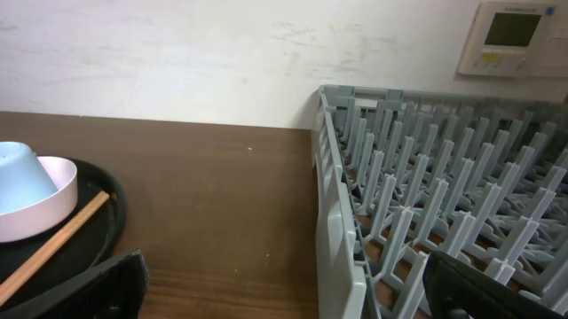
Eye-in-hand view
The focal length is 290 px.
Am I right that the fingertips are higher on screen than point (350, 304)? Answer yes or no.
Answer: Yes.
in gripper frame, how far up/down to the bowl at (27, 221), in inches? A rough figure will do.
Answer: Down by 4 in.
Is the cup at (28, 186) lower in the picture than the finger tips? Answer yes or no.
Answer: No.
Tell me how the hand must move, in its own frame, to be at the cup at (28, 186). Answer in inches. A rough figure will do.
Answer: Left by 11 in, down by 3 in, forward by 7 in.
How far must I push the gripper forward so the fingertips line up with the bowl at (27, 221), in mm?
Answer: ~168 mm.
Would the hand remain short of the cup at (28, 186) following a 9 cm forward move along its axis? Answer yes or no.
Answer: Yes.
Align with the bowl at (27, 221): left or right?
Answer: Left.
